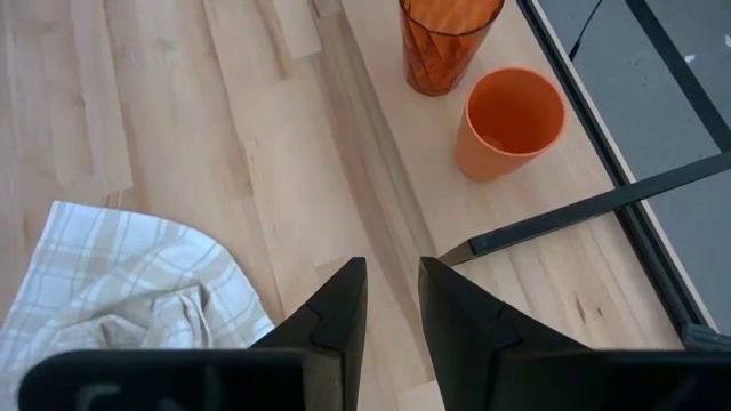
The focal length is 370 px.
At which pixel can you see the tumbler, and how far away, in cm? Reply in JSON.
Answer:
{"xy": [444, 41], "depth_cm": 31.3}

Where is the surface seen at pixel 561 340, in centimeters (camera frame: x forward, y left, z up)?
(6.3, -3.4, -2.2)

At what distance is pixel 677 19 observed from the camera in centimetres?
142.7

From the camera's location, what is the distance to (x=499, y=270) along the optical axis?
0.408m

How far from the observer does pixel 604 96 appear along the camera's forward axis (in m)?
1.353

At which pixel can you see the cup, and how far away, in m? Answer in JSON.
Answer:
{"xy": [511, 120], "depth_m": 0.354}

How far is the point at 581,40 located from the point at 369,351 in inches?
60.83

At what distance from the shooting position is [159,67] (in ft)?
1.619

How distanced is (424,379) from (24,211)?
509 millimetres

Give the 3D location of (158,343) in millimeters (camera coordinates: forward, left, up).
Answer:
(363, 201, -132)

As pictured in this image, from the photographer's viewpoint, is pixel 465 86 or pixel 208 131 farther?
pixel 208 131

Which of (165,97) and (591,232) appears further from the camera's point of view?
(165,97)

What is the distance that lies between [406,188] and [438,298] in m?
0.348

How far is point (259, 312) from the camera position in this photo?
0.396m

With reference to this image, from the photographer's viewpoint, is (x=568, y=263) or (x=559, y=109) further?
(x=568, y=263)

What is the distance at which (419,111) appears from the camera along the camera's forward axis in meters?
0.413

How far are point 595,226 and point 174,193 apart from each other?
49.0 cm

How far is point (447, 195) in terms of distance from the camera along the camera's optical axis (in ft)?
1.263

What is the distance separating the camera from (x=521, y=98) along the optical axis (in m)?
0.323
